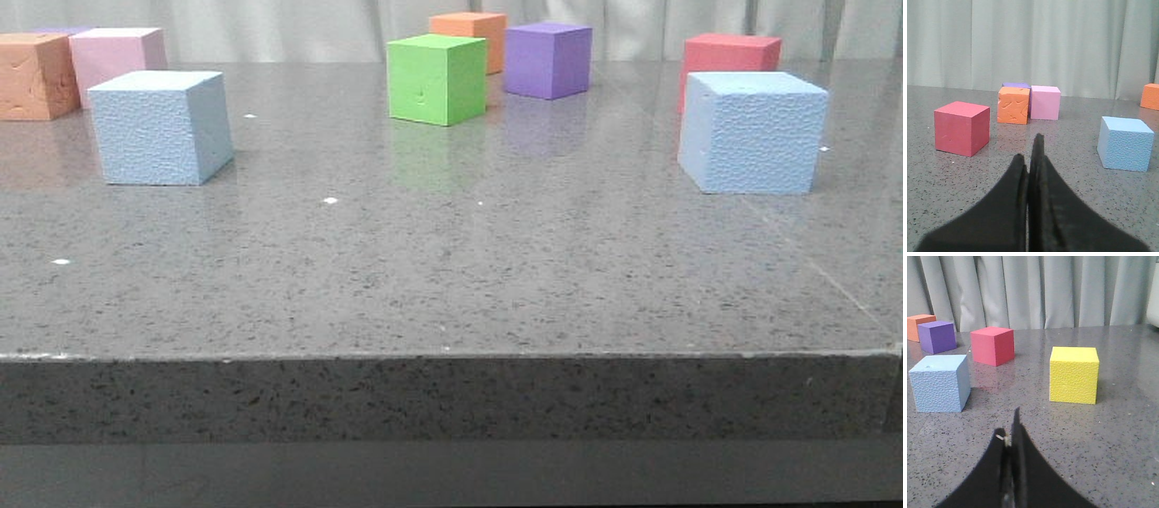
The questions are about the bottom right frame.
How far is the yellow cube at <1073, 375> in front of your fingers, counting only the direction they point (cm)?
That'd be 21.2 cm.

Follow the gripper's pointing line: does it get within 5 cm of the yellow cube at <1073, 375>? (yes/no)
No.

